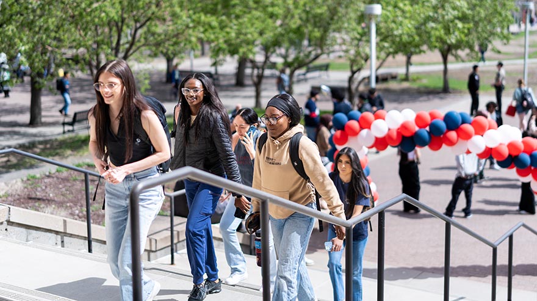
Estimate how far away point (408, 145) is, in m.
9.78
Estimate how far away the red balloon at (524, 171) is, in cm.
921.1
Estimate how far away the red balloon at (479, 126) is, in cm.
939.8
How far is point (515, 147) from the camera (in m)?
9.13
